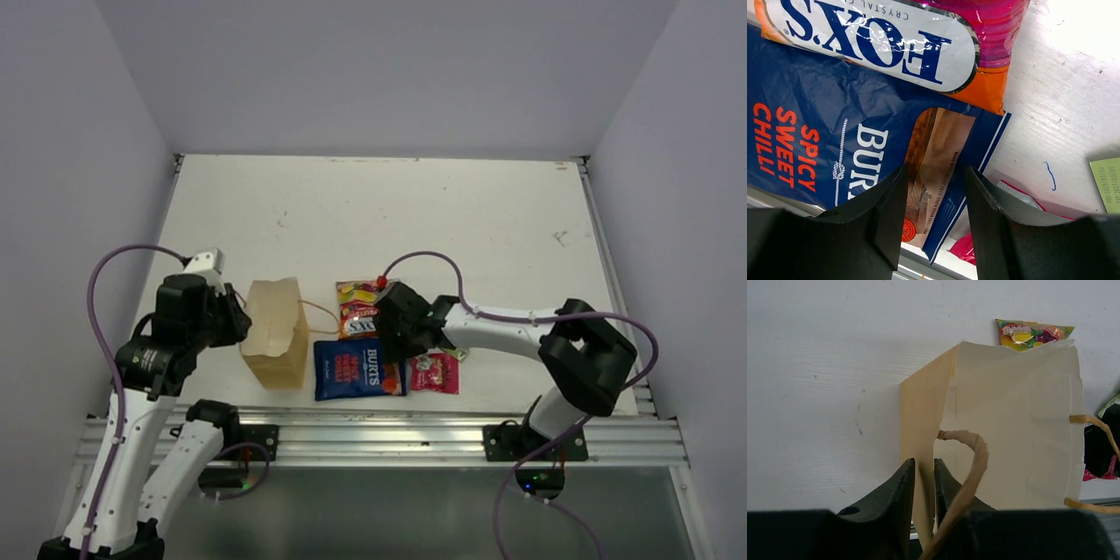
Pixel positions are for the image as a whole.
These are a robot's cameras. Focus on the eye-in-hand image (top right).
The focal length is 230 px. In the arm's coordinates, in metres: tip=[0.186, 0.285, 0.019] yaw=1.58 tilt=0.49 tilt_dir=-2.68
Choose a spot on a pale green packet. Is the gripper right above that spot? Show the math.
Pale green packet: pixel (1105, 180)
Going straight down, the gripper lands at: (936, 171)
Error right in the picture ≈ 0.101 m
Error up in the picture ≈ 0.004 m
Picture right, in the arm's axes = (cos(yaw), sin(yaw)) = (cos(1.58), sin(1.58)) = (-0.009, 1.000)
Picture up, in the arm's axes = (-sin(yaw), cos(yaw)) = (-1.000, -0.009)
Move = error right · picture right + error up · picture up = 0.101 · (-0.009, 1.000) + 0.004 · (-1.000, -0.009) = (-0.005, 0.101) m
Goal = tip + move = (0.186, 0.285) + (-0.005, 0.101) = (0.181, 0.386) m
Length of the move = √((-0.005)² + 0.101²) = 0.101 m
Lined up (within 0.02 m)? 0.101 ≥ 0.02, so no
